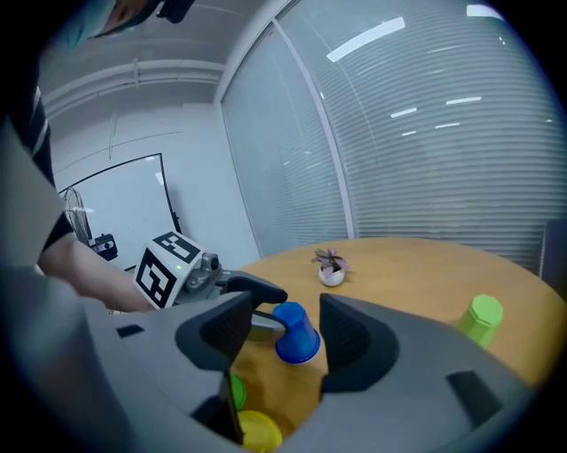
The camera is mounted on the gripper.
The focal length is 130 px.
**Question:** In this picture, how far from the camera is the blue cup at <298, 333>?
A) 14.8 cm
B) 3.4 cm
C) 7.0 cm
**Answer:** A)

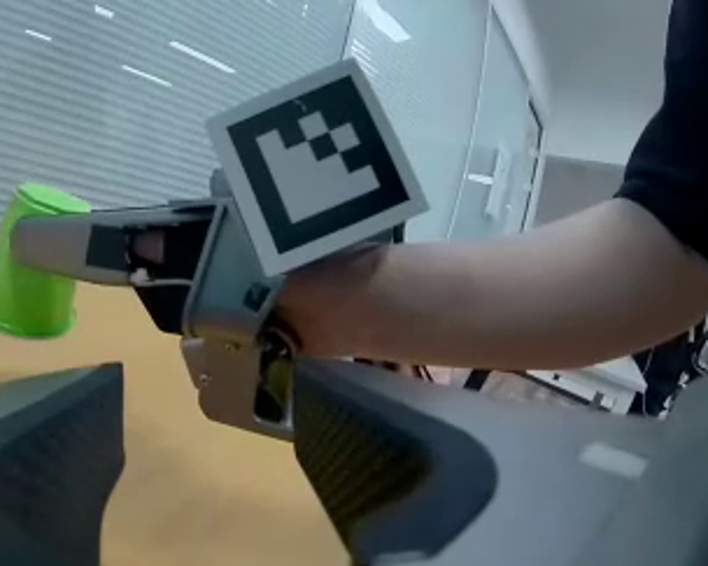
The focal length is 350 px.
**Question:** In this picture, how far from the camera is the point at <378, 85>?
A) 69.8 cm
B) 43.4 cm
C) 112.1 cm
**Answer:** C)

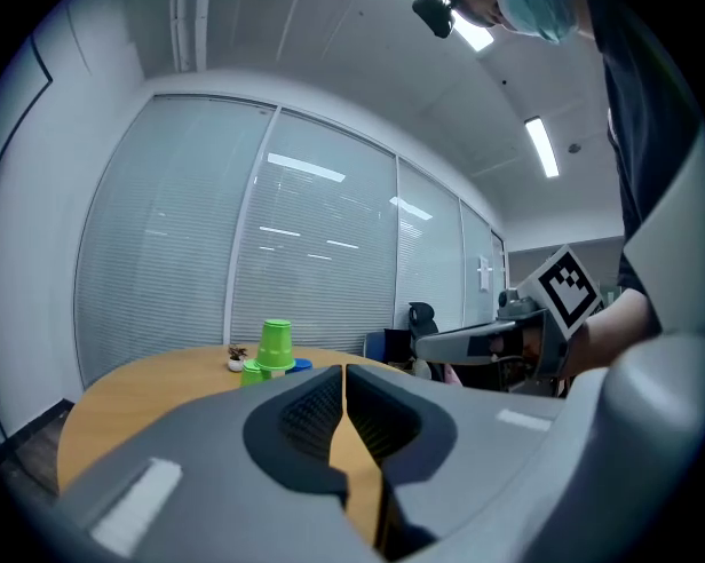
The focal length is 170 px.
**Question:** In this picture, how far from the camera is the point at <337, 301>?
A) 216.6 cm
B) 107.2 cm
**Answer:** B)

